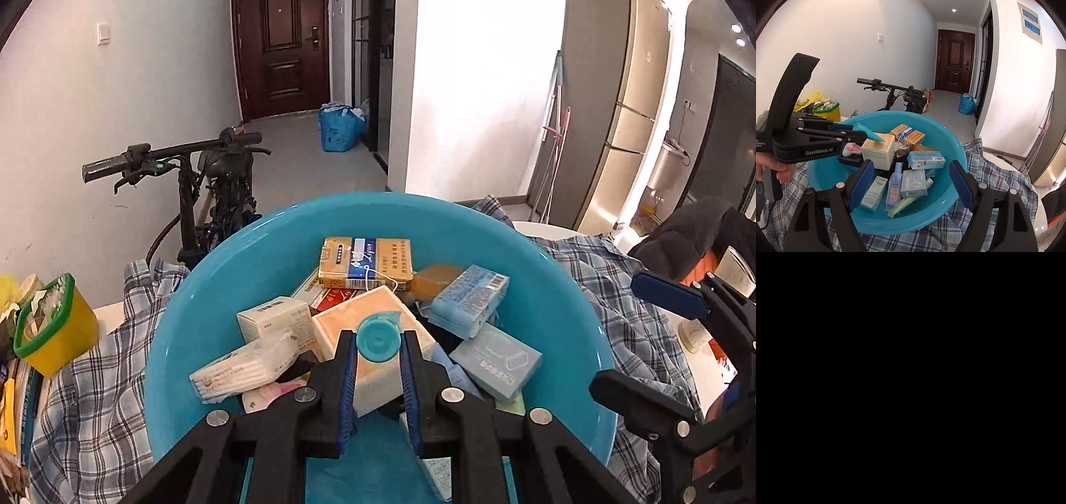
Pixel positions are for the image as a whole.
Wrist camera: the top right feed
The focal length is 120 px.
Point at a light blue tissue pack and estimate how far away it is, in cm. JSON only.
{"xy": [926, 159], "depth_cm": 24.2}
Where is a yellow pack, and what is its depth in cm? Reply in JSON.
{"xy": [909, 135], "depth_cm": 32.1}
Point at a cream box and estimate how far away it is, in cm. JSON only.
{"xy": [880, 153], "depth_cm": 21.6}
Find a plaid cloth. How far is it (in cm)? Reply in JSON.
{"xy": [988, 174], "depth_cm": 26.7}
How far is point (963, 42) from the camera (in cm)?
268.7
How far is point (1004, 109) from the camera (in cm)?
105.6
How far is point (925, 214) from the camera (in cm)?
12.5
